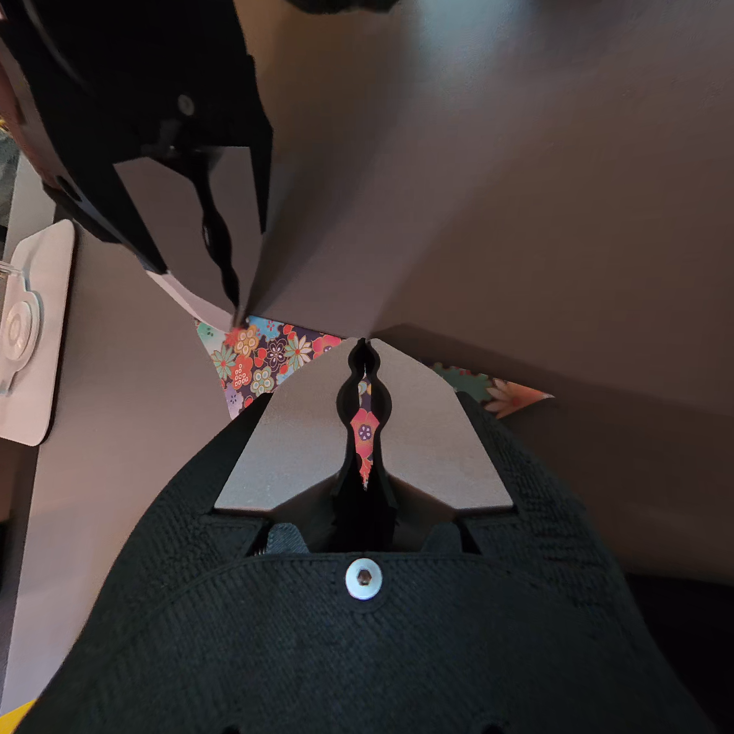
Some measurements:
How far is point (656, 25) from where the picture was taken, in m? 0.109 m
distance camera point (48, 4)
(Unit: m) 0.080 m
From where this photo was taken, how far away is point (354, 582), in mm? 50 mm
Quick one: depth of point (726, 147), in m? 0.098 m
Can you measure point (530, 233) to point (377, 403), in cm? 9.0 cm
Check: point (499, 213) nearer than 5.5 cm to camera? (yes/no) no
